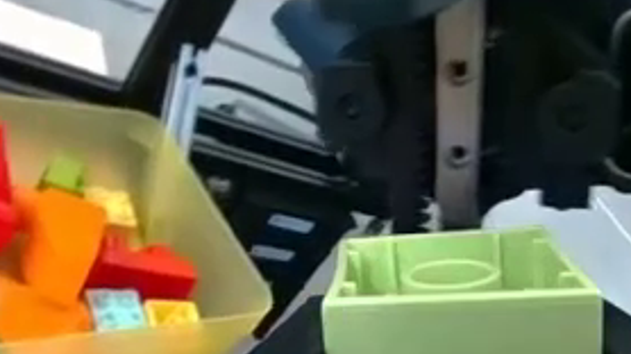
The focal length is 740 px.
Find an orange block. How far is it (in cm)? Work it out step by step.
Pixel: (64, 218)
Edge pixels: (23, 246), (98, 246)
Apparent span = 98 - 23 = 75 px
Real span: about 3.9 cm
Depth = focal length * real span / apparent span = 740 * 3.9 / 75 = 38.5 cm
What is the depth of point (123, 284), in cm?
44.1
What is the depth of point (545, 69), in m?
0.167
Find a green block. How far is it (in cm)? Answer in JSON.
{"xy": [461, 312], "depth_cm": 8.6}
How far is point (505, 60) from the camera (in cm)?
16.4
